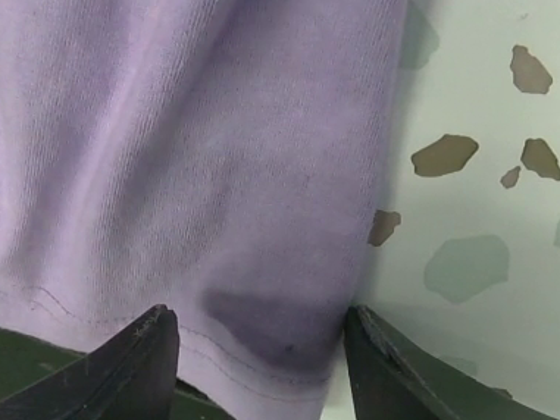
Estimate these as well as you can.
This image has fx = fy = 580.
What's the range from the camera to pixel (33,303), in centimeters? about 16.5 centimeters
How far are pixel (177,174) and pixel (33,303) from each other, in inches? about 2.6 inches
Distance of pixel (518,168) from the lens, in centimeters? about 12.0 centimeters
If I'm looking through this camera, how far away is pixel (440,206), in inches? about 5.1 inches
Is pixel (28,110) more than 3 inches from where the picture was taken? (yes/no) yes
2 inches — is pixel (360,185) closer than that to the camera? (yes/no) no
